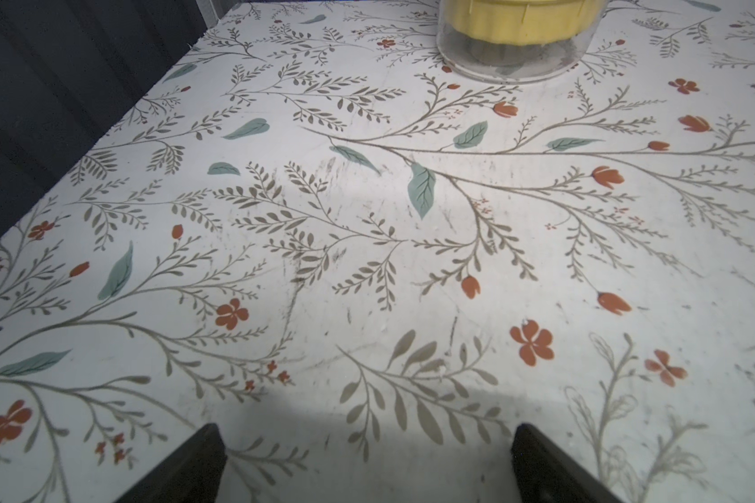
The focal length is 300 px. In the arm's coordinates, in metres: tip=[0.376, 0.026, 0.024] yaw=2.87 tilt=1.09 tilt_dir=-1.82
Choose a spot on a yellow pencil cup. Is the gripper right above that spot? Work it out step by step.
Yellow pencil cup: at (513, 28)
Where the gripper would land: (368, 443)
Gap right in the picture ≈ 0.092 m
Gap up in the picture ≈ 0.202 m
Picture right, in the arm's axes = (cos(yaw), sin(yaw)) = (cos(2.87), sin(2.87)) = (-0.963, 0.268)
Picture up, in the arm's axes = (-sin(yaw), cos(yaw)) = (-0.268, -0.963)
Move = gap right * picture right + gap up * picture up = 0.092 * (-0.963, 0.268) + 0.202 * (-0.268, -0.963) = (-0.143, -0.170) m
Goal = tip + move = (0.376, 0.026) + (-0.143, -0.170) = (0.233, -0.144) m
Length of the move = sqrt((-0.143)^2 + (-0.170)^2) = 0.222 m
Lined up (within 0.02 m)? 0.222 >= 0.02, so no
